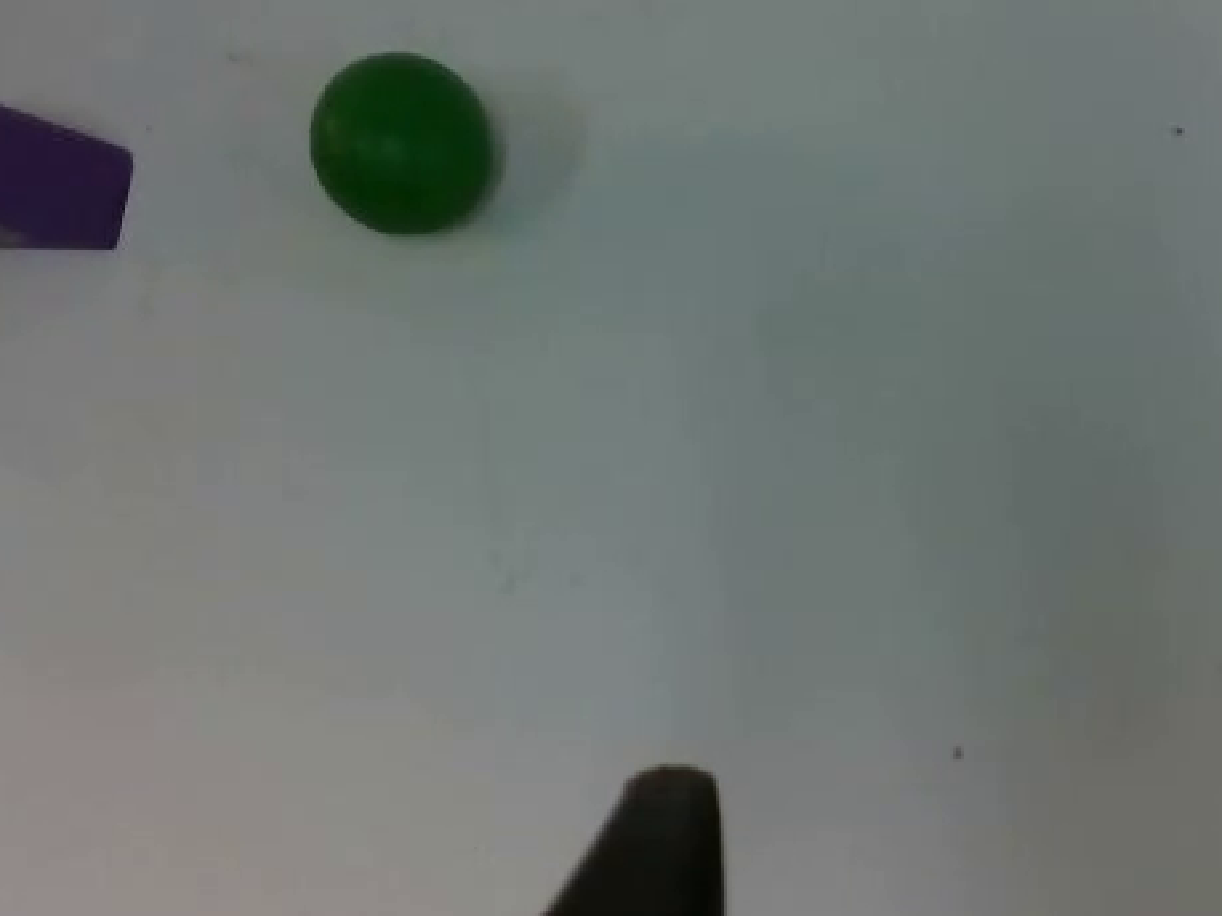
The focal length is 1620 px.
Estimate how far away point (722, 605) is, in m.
0.383
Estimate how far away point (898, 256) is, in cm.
41.0
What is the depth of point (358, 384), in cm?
40.9
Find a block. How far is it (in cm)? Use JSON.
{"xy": [35, 177], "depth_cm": 41.4}
